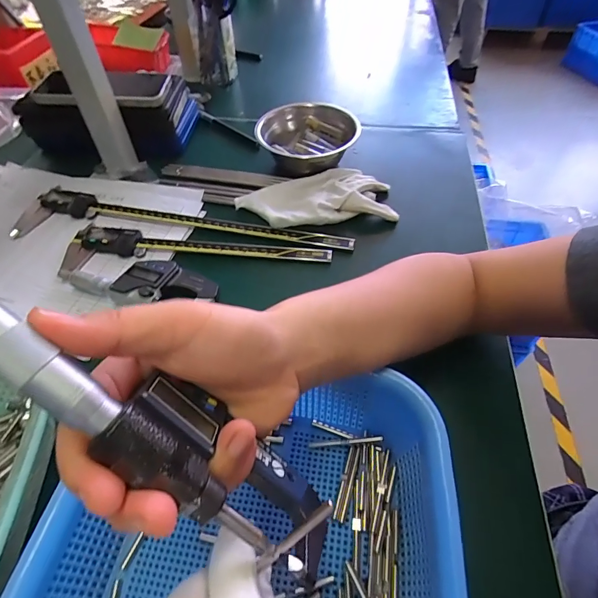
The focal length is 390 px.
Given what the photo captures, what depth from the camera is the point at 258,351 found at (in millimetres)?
176

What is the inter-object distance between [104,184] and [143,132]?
0.08m

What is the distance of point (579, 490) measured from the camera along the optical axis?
0.40 metres

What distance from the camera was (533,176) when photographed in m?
1.67

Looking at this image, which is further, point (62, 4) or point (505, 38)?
point (505, 38)

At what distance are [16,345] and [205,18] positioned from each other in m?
0.63

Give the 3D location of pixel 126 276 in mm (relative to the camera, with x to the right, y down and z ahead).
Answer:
(-163, -21, 371)

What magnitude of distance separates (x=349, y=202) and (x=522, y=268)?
8.16 inches

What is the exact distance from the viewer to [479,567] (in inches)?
14.57

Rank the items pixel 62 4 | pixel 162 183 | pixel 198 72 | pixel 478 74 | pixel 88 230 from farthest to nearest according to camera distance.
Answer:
pixel 478 74 → pixel 198 72 → pixel 162 183 → pixel 88 230 → pixel 62 4

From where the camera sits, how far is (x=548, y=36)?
214.7cm

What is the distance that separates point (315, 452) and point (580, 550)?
0.22m

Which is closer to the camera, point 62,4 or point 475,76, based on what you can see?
point 62,4

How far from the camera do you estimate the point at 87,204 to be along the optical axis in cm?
46.1

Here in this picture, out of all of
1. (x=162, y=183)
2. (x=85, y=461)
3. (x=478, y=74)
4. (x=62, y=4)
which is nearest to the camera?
(x=85, y=461)

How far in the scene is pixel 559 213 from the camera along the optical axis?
3.132 ft

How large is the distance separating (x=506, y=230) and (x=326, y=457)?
3.153 feet

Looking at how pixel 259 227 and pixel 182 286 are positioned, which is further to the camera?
pixel 259 227

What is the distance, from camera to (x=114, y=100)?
0.45 m

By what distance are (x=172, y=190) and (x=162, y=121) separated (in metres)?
0.09

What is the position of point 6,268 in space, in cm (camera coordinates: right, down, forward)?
(-30.5, -3.2, 41.0)

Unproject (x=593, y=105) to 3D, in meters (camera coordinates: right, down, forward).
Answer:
(1.386, -0.912, 1.847)

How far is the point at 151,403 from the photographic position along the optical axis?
0.496ft
